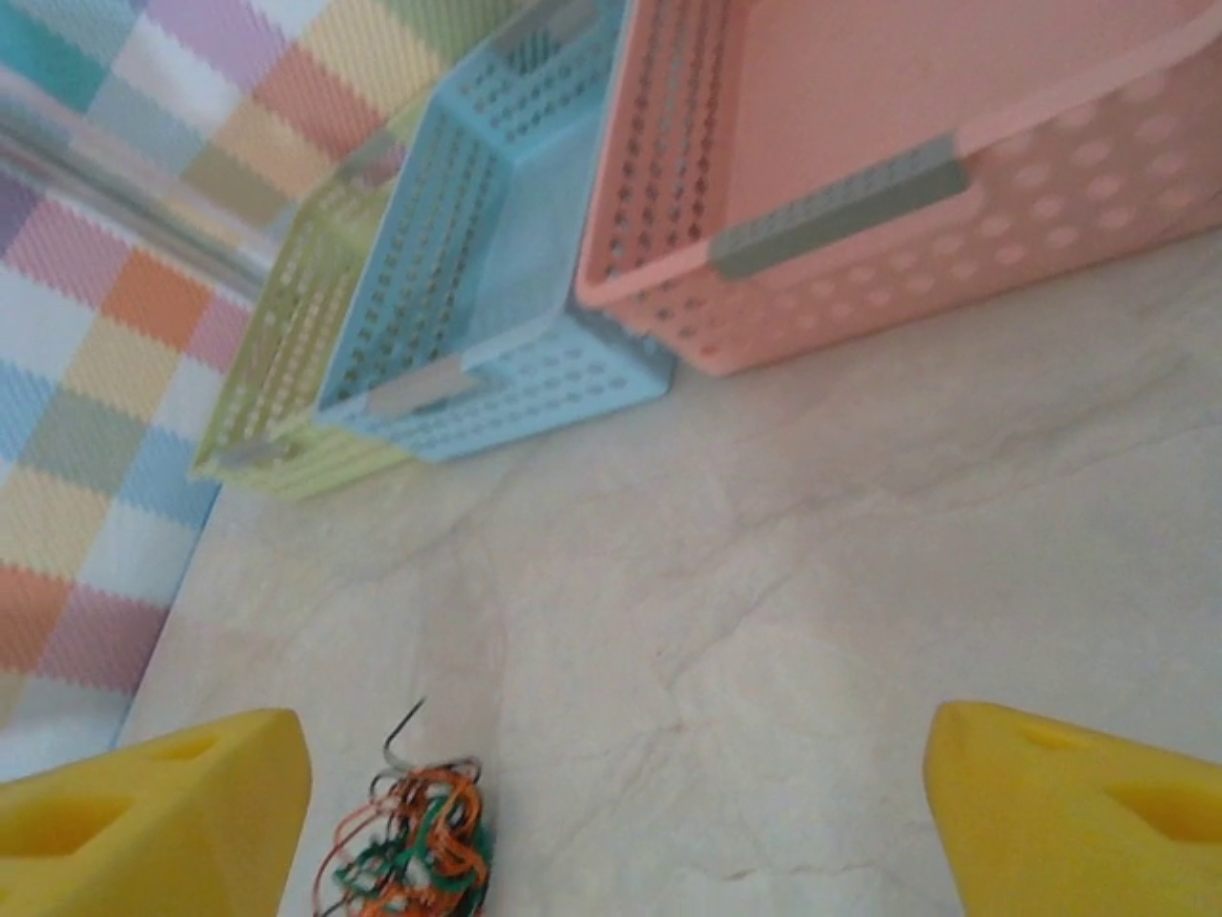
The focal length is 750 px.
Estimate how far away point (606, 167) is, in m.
0.323
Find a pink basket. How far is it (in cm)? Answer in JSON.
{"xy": [1041, 134], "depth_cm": 19.0}
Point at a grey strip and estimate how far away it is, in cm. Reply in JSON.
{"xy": [923, 176], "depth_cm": 20.4}
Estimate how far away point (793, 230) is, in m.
0.230
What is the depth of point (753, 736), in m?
0.259
